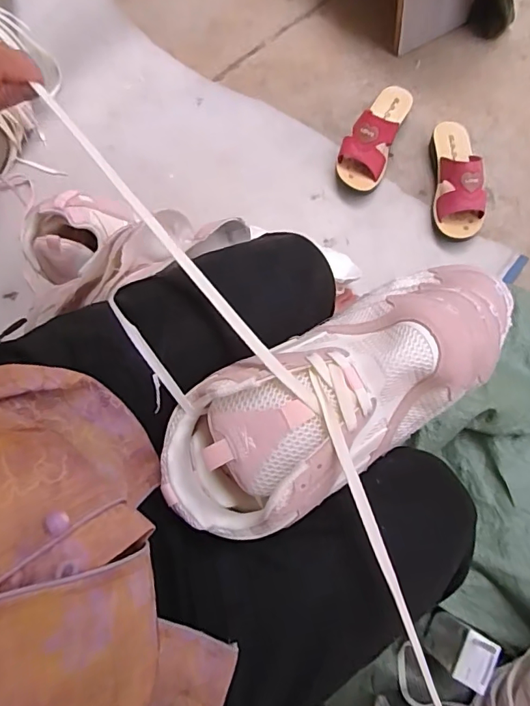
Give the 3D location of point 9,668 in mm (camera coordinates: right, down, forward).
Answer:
(-102, 126, 193)

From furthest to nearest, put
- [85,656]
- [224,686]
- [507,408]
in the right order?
[507,408] > [224,686] > [85,656]

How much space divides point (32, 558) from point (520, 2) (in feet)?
4.185

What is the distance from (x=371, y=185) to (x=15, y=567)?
2.640 feet

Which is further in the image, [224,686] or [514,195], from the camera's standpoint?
[514,195]

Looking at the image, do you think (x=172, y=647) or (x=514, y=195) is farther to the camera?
(x=514, y=195)

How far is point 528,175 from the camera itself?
0.875 m

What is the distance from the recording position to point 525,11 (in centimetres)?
97.7

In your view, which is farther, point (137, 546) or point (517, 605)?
point (517, 605)

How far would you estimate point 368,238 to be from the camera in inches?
33.37

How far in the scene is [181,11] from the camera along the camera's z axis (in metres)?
1.005

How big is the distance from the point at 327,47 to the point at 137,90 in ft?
1.270

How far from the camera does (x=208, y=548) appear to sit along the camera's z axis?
0.351m

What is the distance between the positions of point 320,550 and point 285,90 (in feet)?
2.923

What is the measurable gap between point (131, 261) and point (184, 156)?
1.609 feet

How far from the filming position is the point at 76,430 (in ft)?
1.079

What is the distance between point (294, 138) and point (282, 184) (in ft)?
0.342

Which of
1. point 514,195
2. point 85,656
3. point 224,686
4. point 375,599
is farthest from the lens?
point 514,195

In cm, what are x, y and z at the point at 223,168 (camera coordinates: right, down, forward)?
(-7.8, -34.8, 91.3)

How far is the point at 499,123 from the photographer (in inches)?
35.79

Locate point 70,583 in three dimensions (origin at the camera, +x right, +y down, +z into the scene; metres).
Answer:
(-0.086, 0.102, 0.214)

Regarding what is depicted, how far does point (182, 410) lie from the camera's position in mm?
360

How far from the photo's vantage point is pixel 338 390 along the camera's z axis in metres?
0.332
